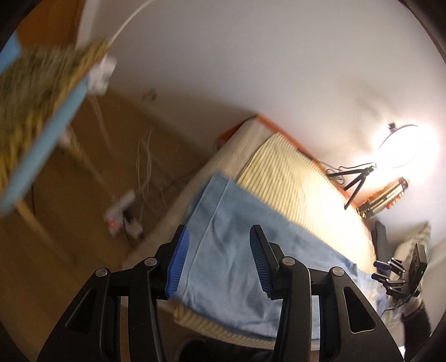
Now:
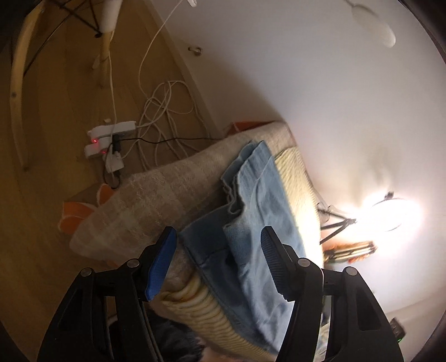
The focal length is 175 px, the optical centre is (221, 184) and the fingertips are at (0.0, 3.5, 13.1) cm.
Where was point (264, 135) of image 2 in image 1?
[223, 158]
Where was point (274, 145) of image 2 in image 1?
[238, 159]
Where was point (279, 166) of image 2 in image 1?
[248, 179]
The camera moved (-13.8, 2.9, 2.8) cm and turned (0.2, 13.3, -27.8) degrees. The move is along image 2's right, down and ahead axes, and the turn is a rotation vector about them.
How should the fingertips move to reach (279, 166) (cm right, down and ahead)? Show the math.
Same point in image 1: (248, 179)
Lens distortion: small
Without the rotation = (248, 179) rotated by (-0.2, -13.3, 27.8) degrees = (208, 183)
Disparity in x = 208 - 279 = -71 px
Pixels from centre = 208 - 221 = -13 px
Depth = (focal length · move right - pixels from centre · move ahead) / disparity = (175 · (-13.8) - (-13) · 2.8) / (-71) = (-2415 - (-36.4)) / (-71) = -2378.6 / (-71) = 33.5 cm
Right of the camera ≈ 11.7 cm
Down from the camera ≈ -3.5 cm
Offset = (right, down, depth) - fingertips = (11.7, -3.5, 33.5) - (0.0, 3.5, 13.1) = (11.7, -7.0, 20.4) cm
If I closed now, would that point be between the fingertips? no
